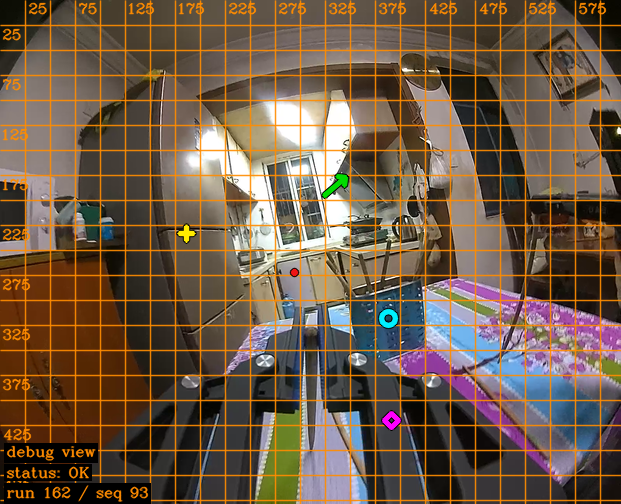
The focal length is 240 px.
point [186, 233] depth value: 0.78 meters
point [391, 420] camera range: 0.05 meters
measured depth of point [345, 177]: 2.58 meters
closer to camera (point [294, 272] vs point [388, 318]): point [388, 318]
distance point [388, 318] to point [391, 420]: 0.38 meters
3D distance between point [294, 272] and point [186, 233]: 2.32 meters
